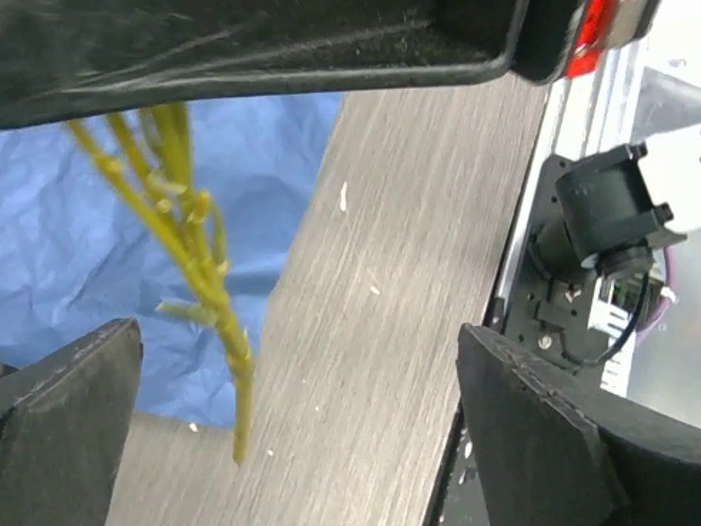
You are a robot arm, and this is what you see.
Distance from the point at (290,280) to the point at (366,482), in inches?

About 6.8 in

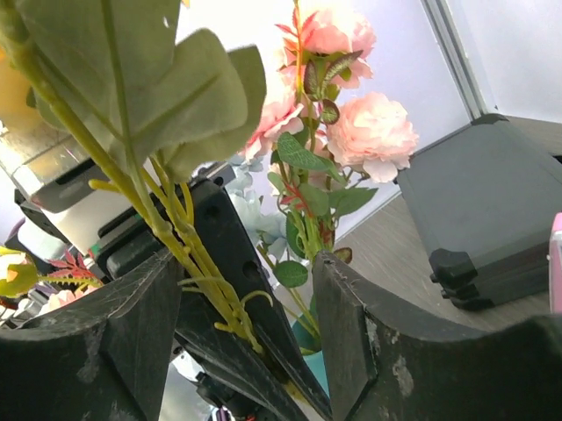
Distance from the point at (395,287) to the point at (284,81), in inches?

About 20.1 in

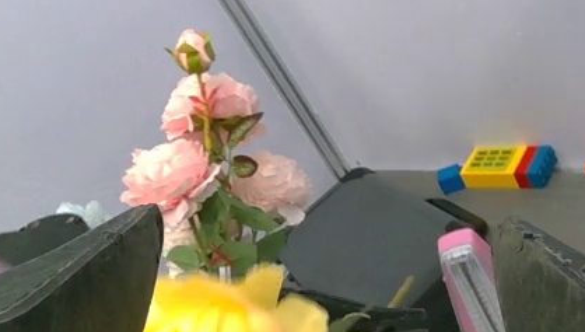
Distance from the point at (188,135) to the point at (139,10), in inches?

About 23.9 in

